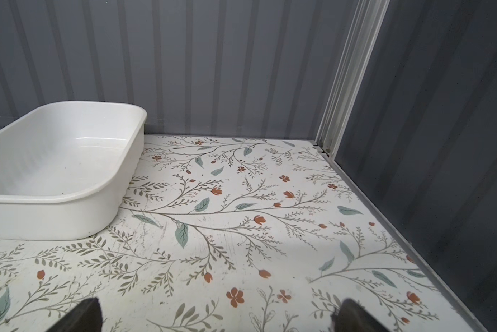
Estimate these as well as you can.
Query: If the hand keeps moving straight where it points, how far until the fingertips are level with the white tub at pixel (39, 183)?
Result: About 9 inches along the axis.
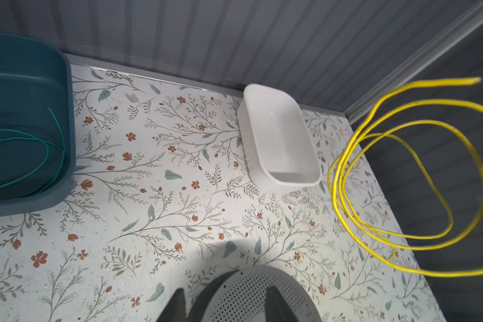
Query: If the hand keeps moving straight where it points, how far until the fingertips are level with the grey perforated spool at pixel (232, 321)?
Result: About 4 inches along the axis.
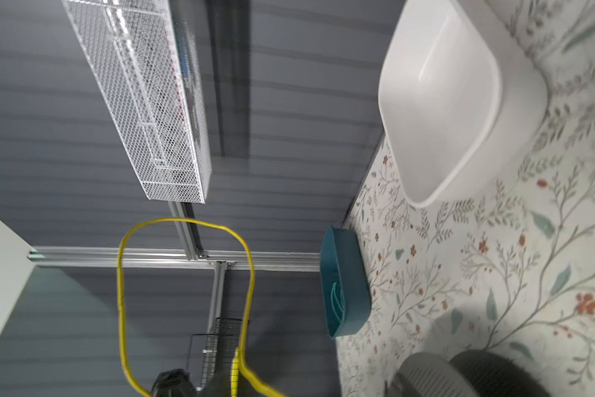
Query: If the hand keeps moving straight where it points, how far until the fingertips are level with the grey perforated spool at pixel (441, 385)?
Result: About 5 inches along the axis.
